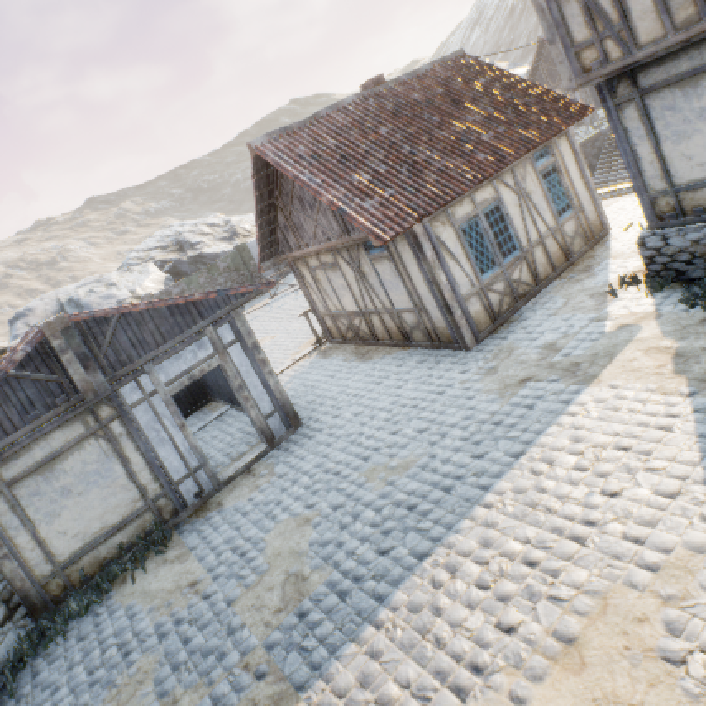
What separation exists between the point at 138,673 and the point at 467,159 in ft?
36.3

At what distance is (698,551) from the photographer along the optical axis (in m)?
5.52

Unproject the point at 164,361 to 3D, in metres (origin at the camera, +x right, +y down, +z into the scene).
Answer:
(-3.70, 0.13, 10.13)

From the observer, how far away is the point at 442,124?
12.6 m

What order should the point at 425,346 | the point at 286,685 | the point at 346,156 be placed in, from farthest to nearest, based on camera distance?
the point at 425,346
the point at 346,156
the point at 286,685

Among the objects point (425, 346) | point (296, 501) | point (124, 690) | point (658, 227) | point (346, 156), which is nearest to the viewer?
point (124, 690)

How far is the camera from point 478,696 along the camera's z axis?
521 centimetres

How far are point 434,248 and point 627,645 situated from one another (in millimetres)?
7401

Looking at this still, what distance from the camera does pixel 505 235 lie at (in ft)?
39.2

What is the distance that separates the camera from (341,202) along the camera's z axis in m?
10.6

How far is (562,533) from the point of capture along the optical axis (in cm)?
636

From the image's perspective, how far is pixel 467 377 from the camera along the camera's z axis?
10.5 m

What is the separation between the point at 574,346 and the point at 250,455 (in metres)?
6.66

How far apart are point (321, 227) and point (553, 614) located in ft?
30.4

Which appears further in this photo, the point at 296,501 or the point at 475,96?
the point at 475,96

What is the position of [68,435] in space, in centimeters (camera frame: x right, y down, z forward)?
(-510, 144, 928)

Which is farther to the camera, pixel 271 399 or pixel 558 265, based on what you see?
pixel 558 265

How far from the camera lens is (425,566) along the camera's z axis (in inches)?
267

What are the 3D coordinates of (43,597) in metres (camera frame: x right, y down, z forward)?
(-5.33, 4.14, 9.22)

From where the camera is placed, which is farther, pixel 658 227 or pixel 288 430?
pixel 288 430

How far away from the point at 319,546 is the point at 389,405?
359 cm

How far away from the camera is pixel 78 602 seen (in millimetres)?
9239

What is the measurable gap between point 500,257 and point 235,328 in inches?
236
